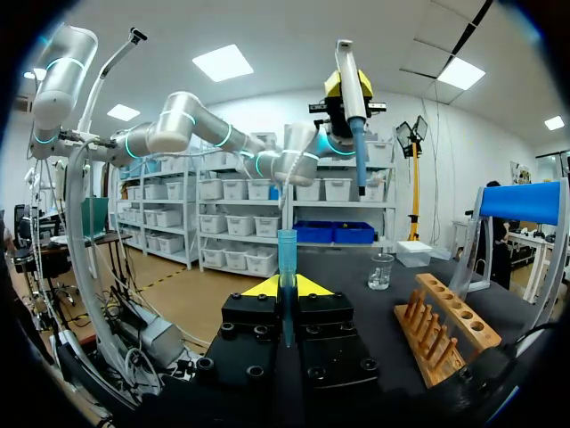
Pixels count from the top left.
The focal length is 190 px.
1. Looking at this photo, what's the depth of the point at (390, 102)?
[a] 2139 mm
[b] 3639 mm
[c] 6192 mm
a
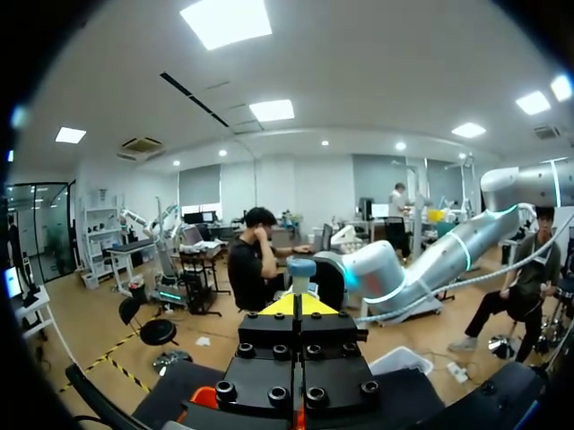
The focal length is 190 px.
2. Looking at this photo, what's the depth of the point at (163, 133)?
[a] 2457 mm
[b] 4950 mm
a
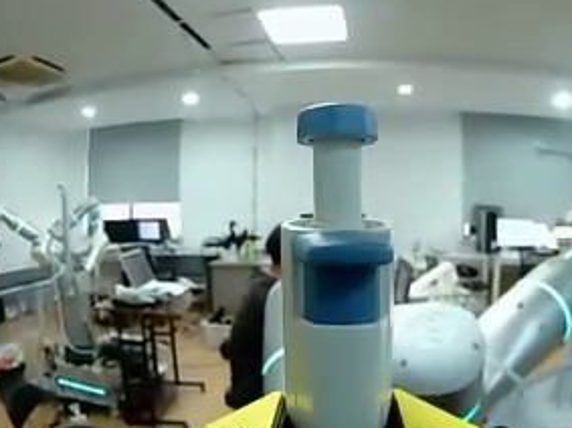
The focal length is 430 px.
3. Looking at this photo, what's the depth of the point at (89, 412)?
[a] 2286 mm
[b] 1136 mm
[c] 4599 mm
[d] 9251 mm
a
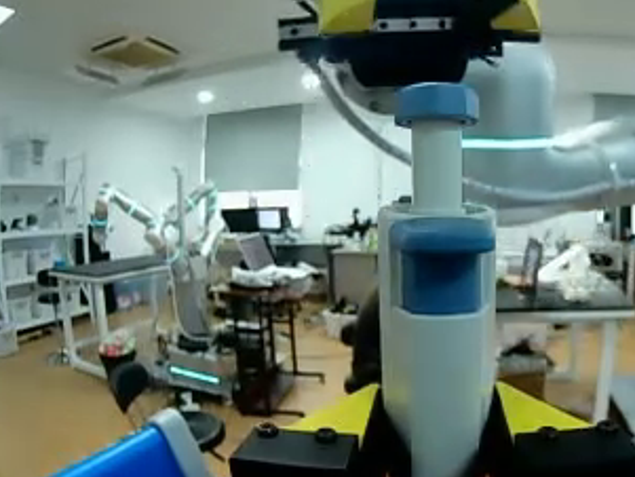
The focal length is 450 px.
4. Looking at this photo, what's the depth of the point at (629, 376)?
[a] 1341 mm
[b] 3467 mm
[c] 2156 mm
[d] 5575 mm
c
